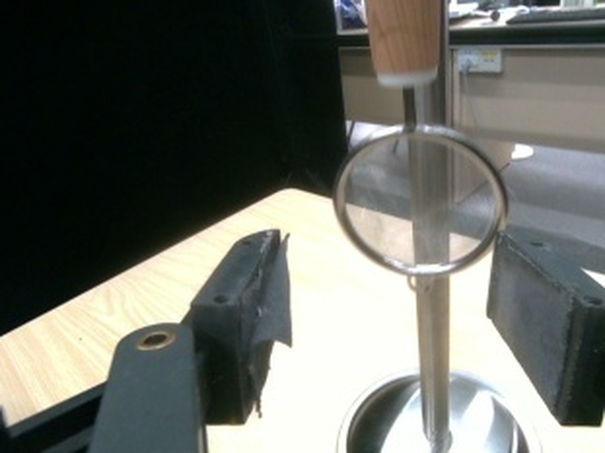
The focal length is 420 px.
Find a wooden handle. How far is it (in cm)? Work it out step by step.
Position in the image: (403, 18)
Edges: (370, 42), (438, 42)
Span in the image = 438 − 370 = 68 px
True span ≈ 2.1 cm
Distance = focal length × true span / span in the image = 420 × 2.1 / 68 = 13.0 cm
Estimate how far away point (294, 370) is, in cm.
38.0
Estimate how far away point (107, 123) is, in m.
1.083
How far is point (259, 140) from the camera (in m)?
1.466
